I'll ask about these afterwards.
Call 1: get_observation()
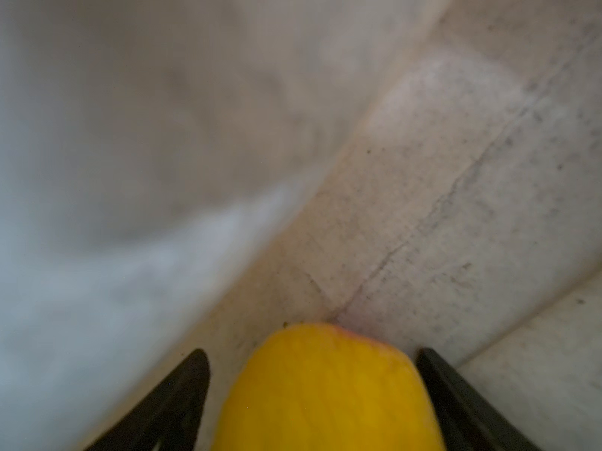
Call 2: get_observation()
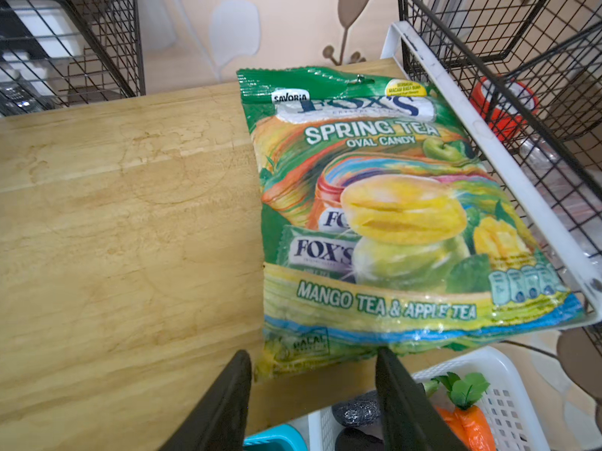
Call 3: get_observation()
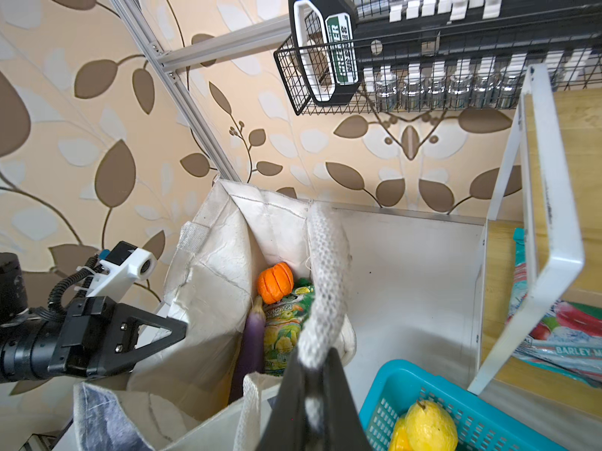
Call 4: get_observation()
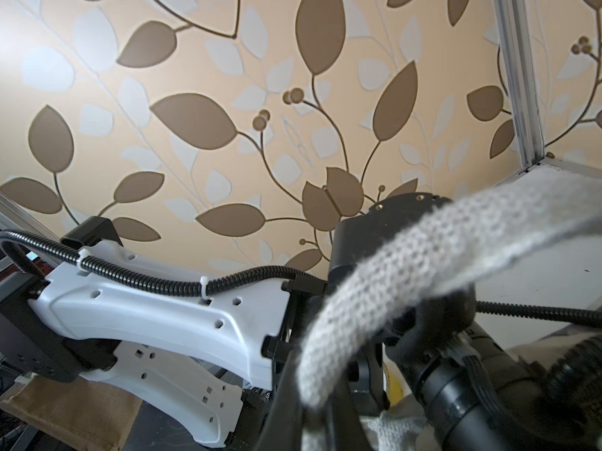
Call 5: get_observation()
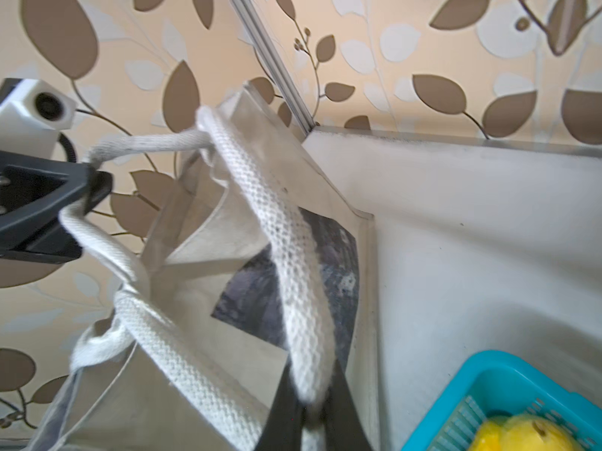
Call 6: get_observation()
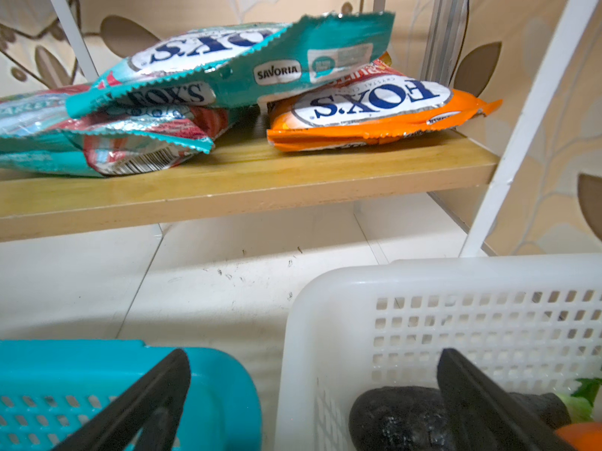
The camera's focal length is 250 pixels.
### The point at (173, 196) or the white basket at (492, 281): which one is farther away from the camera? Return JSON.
{"result": "white basket at (492, 281)"}

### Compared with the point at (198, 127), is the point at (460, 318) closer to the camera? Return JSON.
{"result": false}

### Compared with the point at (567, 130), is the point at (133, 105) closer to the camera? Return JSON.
{"result": true}

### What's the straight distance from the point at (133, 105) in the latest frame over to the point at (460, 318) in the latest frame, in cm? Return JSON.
{"result_cm": 20.6}

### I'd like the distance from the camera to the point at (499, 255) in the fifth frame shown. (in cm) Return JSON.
{"result_cm": 35.0}

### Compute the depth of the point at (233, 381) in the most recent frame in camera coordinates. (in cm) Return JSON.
{"result_cm": 11.0}

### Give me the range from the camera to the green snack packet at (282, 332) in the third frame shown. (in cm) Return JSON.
{"result_cm": 41.3}

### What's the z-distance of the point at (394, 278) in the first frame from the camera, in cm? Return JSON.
{"result_cm": 9.5}

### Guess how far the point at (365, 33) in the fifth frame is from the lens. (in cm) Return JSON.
{"result_cm": 47.7}

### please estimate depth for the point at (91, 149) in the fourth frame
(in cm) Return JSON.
{"result_cm": 50.6}

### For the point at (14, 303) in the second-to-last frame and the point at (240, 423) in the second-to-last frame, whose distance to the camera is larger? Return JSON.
{"result": "point at (14, 303) in the second-to-last frame"}

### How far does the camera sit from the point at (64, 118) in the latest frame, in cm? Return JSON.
{"result_cm": 11.0}

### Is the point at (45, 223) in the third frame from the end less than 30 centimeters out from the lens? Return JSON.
{"result": false}

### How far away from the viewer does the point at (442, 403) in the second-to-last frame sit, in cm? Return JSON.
{"result_cm": 22.4}

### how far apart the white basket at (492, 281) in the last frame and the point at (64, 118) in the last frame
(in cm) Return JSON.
{"result_cm": 22.5}

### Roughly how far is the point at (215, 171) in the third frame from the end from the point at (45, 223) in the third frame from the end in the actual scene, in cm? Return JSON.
{"result_cm": 36.5}

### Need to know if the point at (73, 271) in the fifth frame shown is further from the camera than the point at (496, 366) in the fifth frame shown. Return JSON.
{"result": true}

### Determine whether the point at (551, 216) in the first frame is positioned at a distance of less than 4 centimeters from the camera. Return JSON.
{"result": false}

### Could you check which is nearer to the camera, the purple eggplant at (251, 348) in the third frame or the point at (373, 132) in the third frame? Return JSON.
{"result": "purple eggplant at (251, 348) in the third frame"}

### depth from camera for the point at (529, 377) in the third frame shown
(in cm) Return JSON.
{"result_cm": 23.2}

